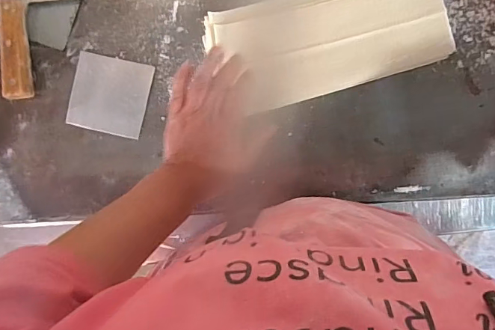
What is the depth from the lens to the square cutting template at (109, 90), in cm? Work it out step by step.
Edges: (71, 87), (147, 104)
Physical size parallel to the image plane ≈ 9.0 cm
Apparent size = √((147 - 71)² + (104 - 87)²) = 78 px
Focal length ≈ 420 px
Distance from the camera = focal length · physical size / apparent size = 420 · 9.0 / 78 = 48.5 cm
